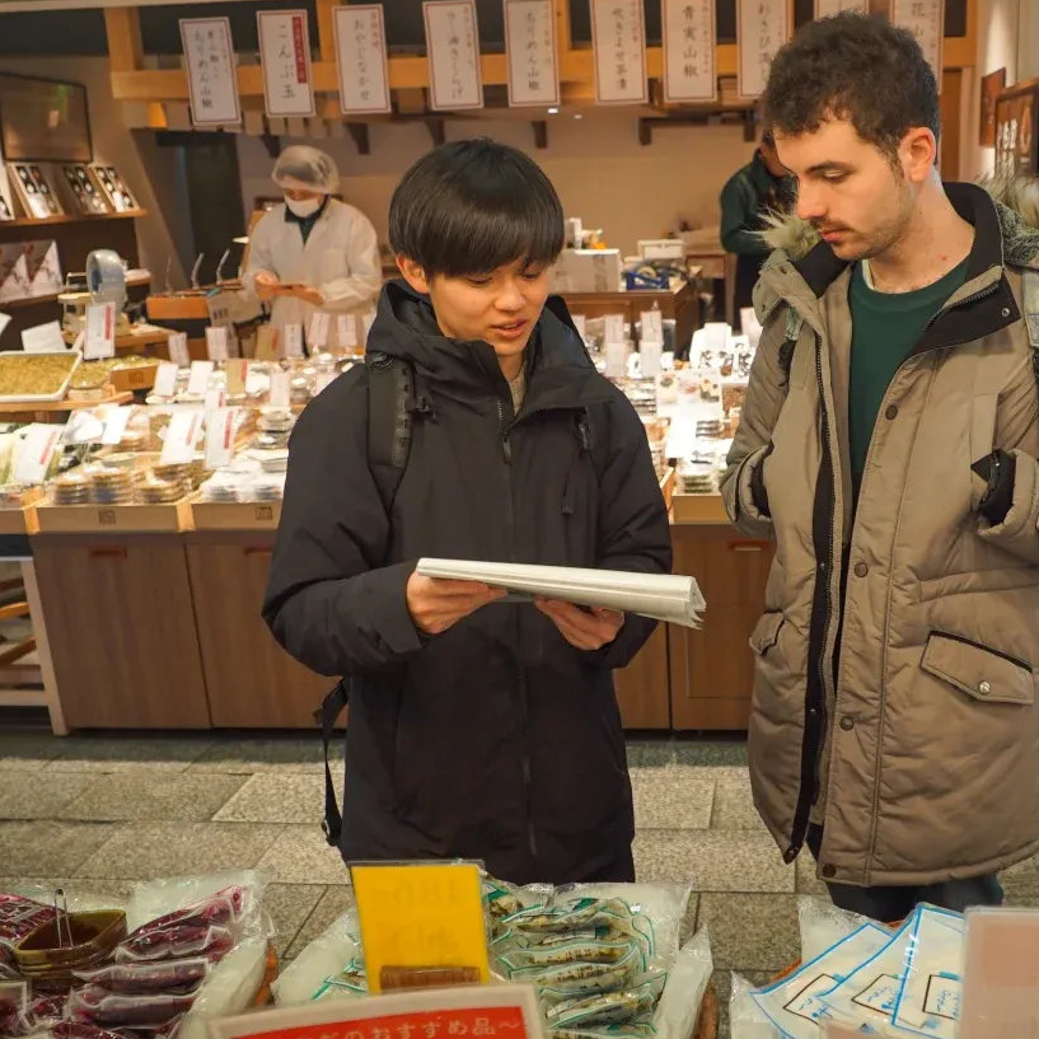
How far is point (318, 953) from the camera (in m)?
1.267
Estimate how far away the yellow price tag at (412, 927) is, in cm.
97.8
